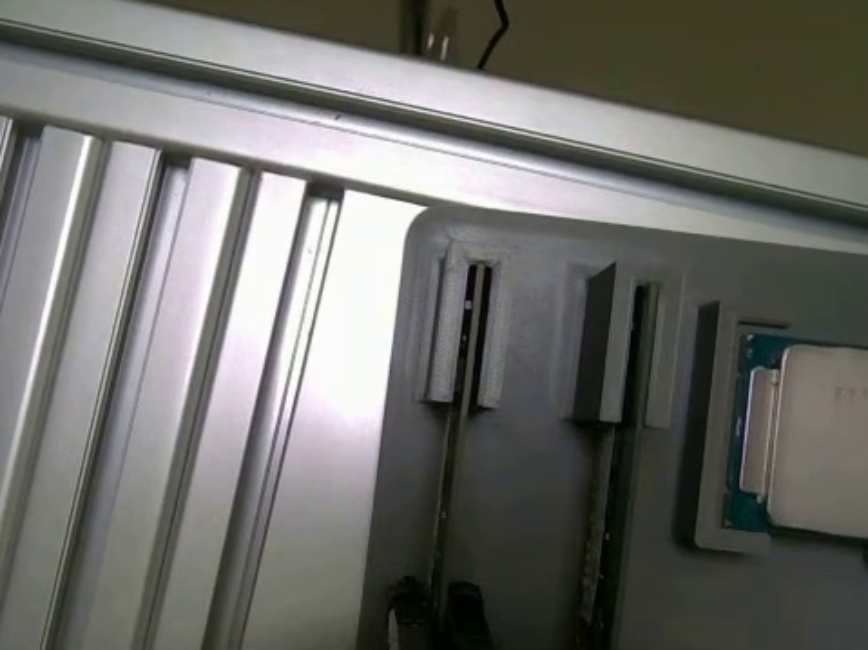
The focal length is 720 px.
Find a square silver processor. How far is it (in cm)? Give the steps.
Pixel: (858, 422)
Endpoints: (844, 536), (866, 349)
Size in the image = √((866 − 844)² + (536 − 349)²) = 188 px
Real size ≈ 4.3 cm
Depth = focal length × real size / size in the image = 720 × 4.3 / 188 = 16.5 cm
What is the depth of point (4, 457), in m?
0.182
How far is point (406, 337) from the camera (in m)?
0.179
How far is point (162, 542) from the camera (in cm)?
18.2
